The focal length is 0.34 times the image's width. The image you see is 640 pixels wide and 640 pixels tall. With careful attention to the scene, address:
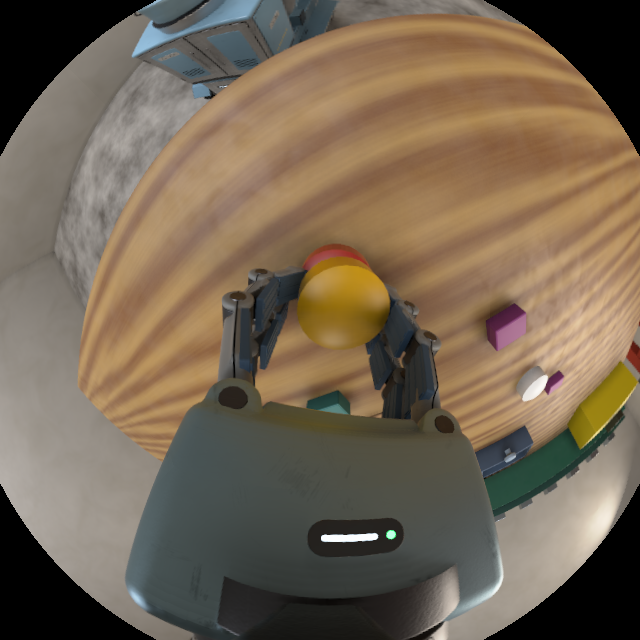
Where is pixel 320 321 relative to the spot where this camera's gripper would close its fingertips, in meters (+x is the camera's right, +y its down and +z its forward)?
(-0.008, 0.006, -0.026)

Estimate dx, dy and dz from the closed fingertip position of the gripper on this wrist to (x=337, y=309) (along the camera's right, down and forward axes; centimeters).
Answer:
(0.2, -0.1, -3.0)

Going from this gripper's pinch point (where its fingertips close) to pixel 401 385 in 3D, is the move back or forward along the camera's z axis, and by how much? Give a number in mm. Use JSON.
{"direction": "back", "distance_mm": 41}

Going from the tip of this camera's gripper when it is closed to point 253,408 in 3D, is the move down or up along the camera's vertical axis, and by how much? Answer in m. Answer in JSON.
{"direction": "down", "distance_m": 0.027}

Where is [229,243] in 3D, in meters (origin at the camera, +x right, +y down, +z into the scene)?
(-0.074, -0.062, 0.159)

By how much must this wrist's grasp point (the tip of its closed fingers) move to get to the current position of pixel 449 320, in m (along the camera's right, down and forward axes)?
(0.115, 0.006, 0.032)

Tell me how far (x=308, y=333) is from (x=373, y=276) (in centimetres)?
5.1

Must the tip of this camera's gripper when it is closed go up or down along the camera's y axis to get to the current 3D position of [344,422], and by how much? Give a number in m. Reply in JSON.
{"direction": "down", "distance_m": 0.033}

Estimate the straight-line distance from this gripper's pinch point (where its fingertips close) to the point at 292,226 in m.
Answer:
0.070

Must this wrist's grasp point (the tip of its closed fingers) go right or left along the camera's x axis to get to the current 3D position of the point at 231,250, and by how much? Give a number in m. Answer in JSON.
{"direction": "left", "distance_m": 0.081}

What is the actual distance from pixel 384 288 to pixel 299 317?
5.2 centimetres

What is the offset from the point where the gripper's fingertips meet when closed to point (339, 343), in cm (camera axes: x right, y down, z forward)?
(0.4, 2.0, -1.7)

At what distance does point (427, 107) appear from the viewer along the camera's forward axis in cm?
9.0

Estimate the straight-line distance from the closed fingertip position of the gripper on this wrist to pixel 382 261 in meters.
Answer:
0.058

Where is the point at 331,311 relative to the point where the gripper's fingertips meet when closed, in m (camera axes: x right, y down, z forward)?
(-0.002, 0.001, -0.029)

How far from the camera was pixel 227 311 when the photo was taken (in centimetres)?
8.8

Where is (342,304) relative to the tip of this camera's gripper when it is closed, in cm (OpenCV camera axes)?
(0.4, -0.3, -3.1)

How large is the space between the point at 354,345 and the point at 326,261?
55 millimetres

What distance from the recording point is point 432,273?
0.525 ft

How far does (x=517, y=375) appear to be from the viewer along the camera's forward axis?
216mm
